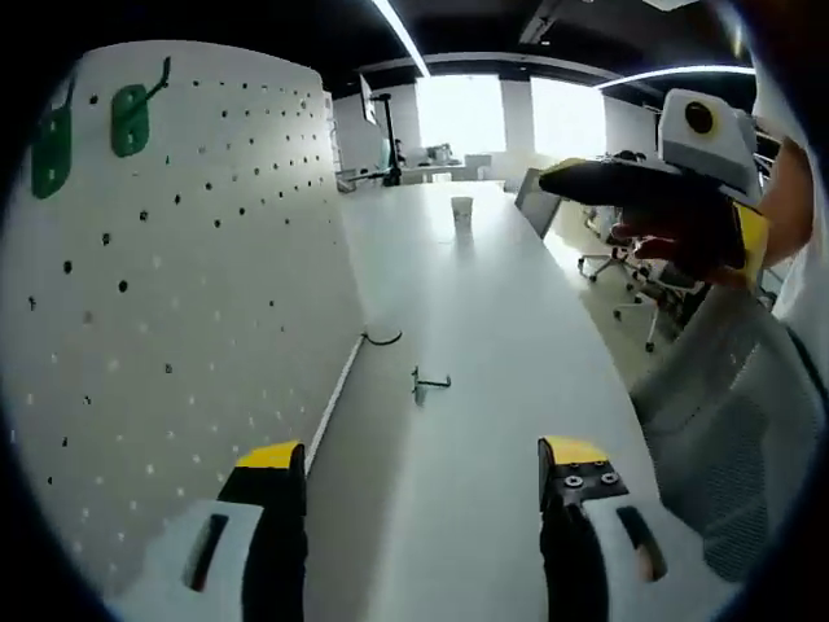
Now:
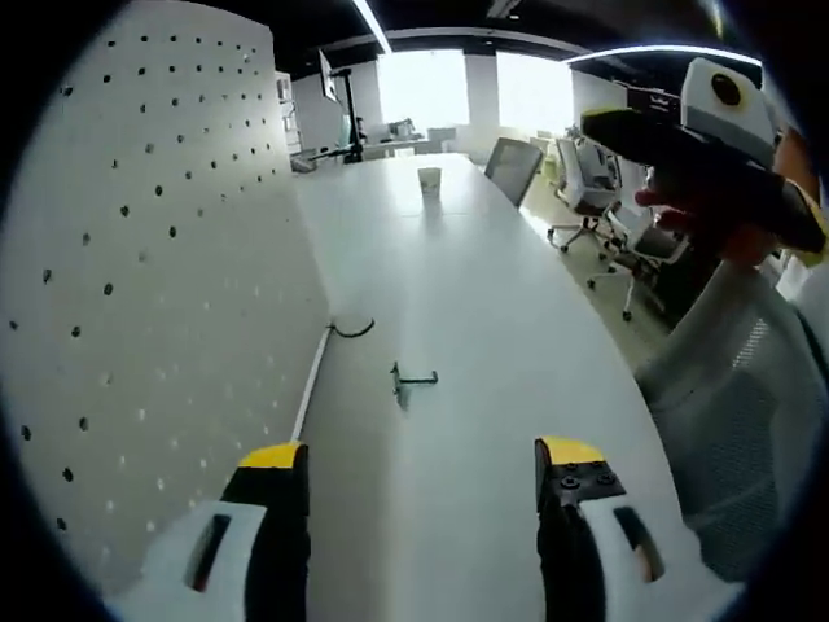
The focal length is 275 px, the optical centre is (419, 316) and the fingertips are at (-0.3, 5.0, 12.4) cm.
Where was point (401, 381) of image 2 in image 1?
[419, 382]
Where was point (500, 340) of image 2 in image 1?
[511, 355]
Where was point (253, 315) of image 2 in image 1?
[285, 318]
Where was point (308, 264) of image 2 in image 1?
[350, 279]
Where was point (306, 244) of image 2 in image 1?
[350, 261]
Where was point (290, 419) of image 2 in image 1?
[316, 419]
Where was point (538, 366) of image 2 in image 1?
[542, 379]
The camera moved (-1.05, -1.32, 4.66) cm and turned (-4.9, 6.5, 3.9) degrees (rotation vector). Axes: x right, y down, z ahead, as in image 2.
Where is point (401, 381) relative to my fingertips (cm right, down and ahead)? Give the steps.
Same point in image 1: (419, 382)
Lens distortion: small
With the camera's turn undone = (419, 382) rotated by (4.9, -6.5, -3.9) degrees = (392, 359)
Shift in y = 359 − 381 = -22 px
Pixels from centre = 359 − 316 = 43 px
Depth = (focal length × move down − pixels from centre × move ahead) / shift = (275 × (-1.32) − 43 × 4.66) / (-22) = (-363 − 200.38) / (-22) = -563.38 / (-22) = 25.6 cm
Right of the camera = (x − centre x) × depth / focal length = (401 − 419) × 25.6 / 275 = -1.7 cm
Down from the camera = (y − centre y) × depth / focal length = (381 − 316) × 25.6 / 275 = 6.1 cm
Offset = (right, down, depth) − fingertips = (-1.7, 6.1, 25.6) − (-0.3, 5.0, 12.4) = (-1.4, 1.1, 13.2) cm
Between the fingers? no
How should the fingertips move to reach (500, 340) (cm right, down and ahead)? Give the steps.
Same point in image 1: (511, 355)
Lens distortion: too large to triangulate
Estimated depth ≈ 30.0 cm
Right of the camera ≈ 9.2 cm
Down from the camera ≈ 2.6 cm
Offset = (right, down, depth) − fingertips = (9.2, 2.6, 30.0) − (-0.3, 5.0, 12.4) = (9.5, -2.4, 17.6) cm
Between the fingers? no
